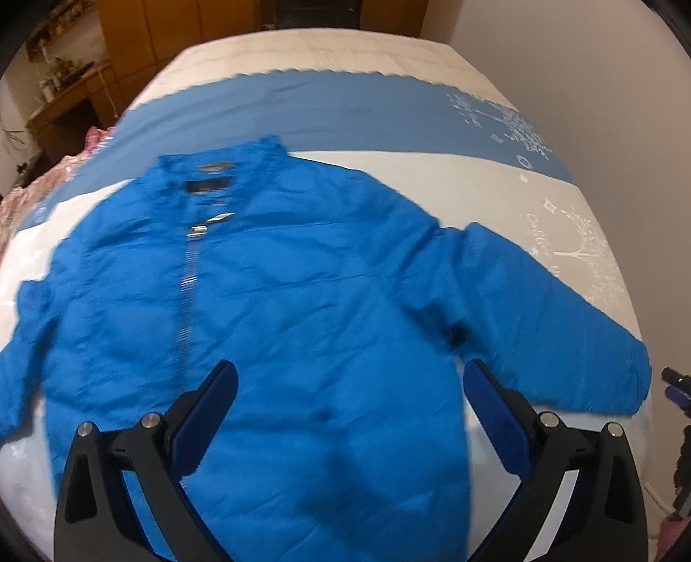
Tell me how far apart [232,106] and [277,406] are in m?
0.405

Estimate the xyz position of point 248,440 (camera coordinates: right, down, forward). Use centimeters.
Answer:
(-6.5, 10.4, 15.0)

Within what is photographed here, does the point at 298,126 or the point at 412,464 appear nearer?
the point at 412,464

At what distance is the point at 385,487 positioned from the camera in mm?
142

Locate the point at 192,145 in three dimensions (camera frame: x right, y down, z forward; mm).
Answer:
(-201, -178, 285)

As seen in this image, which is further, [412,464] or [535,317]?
[535,317]

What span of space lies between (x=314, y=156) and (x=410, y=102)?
225 mm

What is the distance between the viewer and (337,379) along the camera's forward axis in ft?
0.582

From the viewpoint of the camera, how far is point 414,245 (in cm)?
22.4

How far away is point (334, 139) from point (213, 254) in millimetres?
200

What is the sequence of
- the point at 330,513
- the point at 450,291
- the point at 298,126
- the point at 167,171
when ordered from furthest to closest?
1. the point at 298,126
2. the point at 167,171
3. the point at 450,291
4. the point at 330,513

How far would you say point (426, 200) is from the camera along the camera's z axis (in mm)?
272

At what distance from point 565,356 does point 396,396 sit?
0.178 metres

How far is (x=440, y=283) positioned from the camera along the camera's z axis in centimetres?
19.3

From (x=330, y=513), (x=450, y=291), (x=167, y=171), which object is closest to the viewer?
(x=330, y=513)

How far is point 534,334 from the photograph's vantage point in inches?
7.34

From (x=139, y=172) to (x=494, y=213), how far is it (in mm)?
452

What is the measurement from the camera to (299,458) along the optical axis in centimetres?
14.8

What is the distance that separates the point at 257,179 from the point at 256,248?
0.078 meters

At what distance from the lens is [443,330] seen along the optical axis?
0.619 ft

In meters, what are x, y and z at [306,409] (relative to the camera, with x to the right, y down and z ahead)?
(-0.026, 0.085, 0.166)

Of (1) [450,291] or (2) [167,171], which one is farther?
(2) [167,171]

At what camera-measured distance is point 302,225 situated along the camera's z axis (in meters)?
0.232
